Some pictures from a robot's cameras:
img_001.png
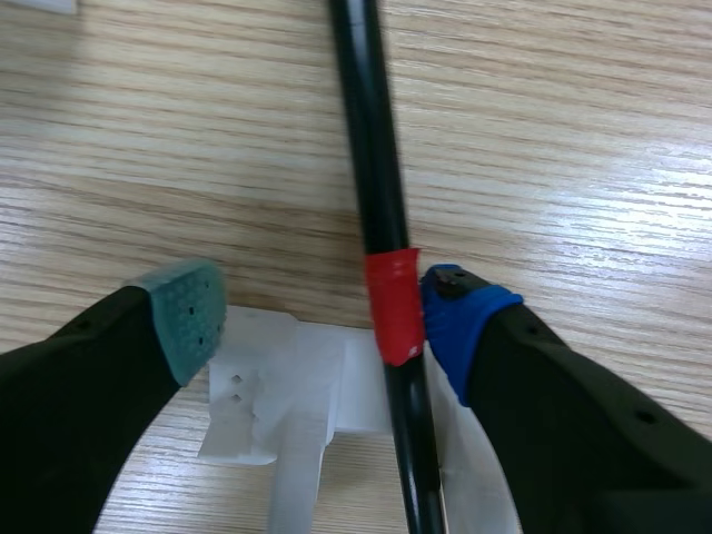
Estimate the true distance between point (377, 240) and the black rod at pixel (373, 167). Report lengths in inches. 0.8
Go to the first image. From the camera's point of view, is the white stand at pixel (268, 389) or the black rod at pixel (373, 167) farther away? white stand
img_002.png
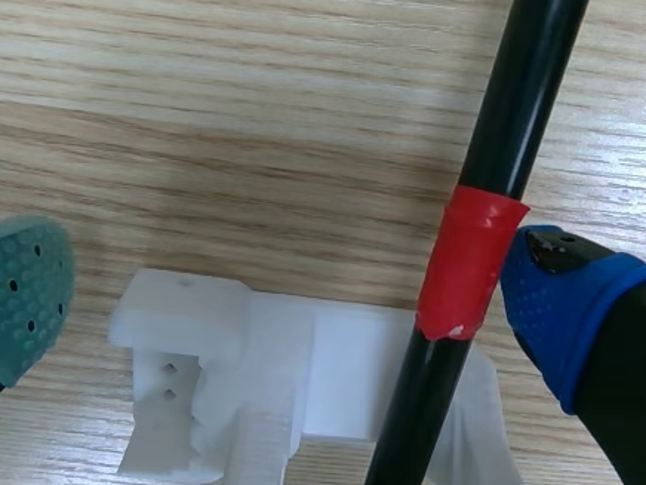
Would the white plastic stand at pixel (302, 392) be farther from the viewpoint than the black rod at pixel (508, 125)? yes
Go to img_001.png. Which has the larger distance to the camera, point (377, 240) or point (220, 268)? point (220, 268)
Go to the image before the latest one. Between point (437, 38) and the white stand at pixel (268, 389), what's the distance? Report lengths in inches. 4.5
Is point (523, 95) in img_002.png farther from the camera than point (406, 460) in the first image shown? no
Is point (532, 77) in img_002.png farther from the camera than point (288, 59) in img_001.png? no
